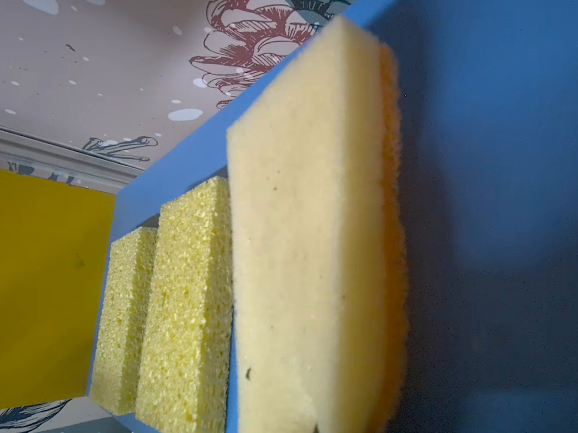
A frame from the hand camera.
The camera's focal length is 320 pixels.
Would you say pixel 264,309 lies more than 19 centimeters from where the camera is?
No.
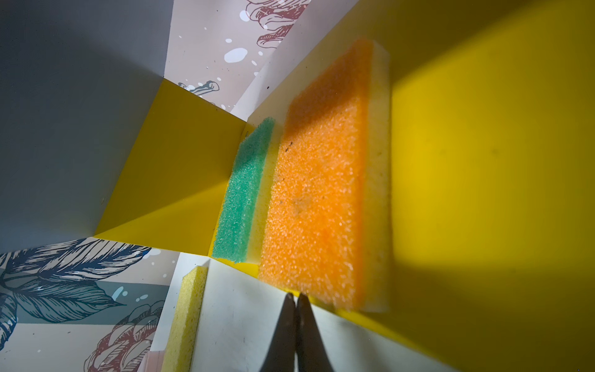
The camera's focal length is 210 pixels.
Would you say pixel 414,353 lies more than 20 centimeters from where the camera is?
No.
